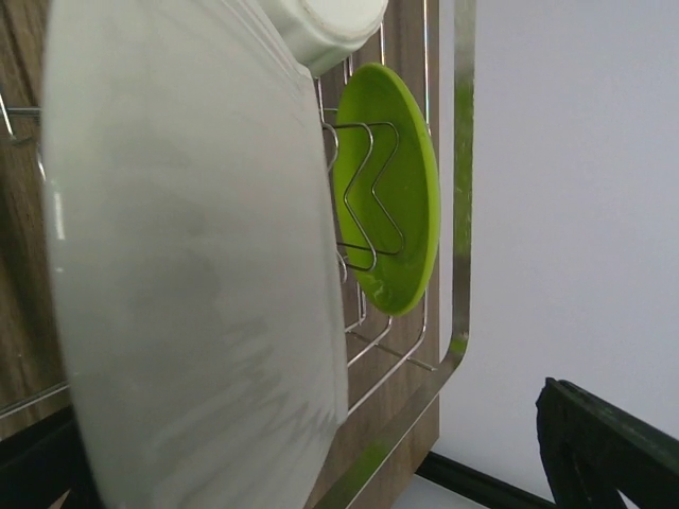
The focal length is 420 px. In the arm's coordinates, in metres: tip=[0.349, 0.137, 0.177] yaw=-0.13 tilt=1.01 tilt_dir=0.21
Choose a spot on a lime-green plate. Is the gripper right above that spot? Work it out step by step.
Lime-green plate: at (376, 95)
Going straight down, the gripper lands at: (47, 301)
Offset right in the picture ≈ 0.141 m
Offset up in the picture ≈ 0.102 m
Picture right, in the arm's axes = (cos(yaw), sin(yaw)) = (cos(-0.13), sin(-0.13)) = (0.992, -0.130)
Picture up, in the arm's axes = (-sin(yaw), cos(yaw)) = (0.130, 0.992)
Move = offset right × picture right + offset up × picture up = 0.141 × (0.992, -0.130) + 0.102 × (0.130, 0.992) = (0.153, 0.083) m
Goal = tip + move = (0.349, 0.137) + (0.153, 0.083) = (0.502, 0.220) m
Length of the move = √(0.153² + 0.083²) = 0.174 m
Lined up (within 0.02 m)? 0.174 ≥ 0.02, so no
